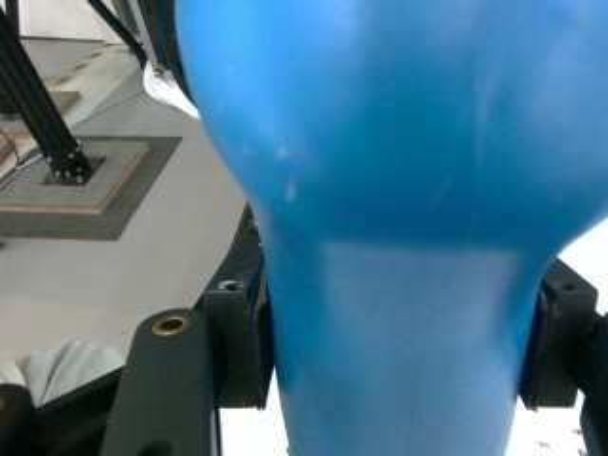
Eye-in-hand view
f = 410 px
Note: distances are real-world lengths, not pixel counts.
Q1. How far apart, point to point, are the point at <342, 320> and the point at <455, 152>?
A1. 31 millimeters

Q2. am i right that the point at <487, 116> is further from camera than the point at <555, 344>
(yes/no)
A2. no

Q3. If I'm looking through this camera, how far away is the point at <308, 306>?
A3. 65 millimeters

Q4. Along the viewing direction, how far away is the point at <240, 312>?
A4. 75 millimeters

